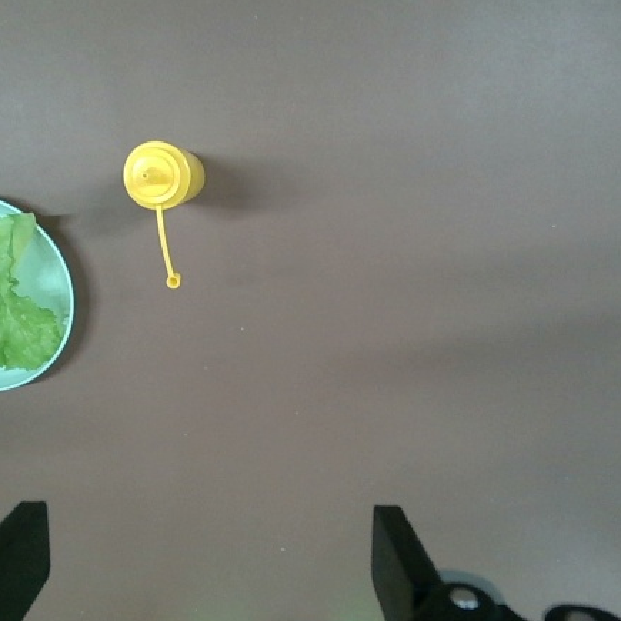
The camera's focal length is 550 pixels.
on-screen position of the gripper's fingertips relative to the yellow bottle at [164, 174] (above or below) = Below.
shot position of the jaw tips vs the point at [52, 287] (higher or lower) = Lower.
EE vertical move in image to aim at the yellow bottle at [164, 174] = Up.
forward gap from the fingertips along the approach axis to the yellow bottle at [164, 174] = 0.233 m.
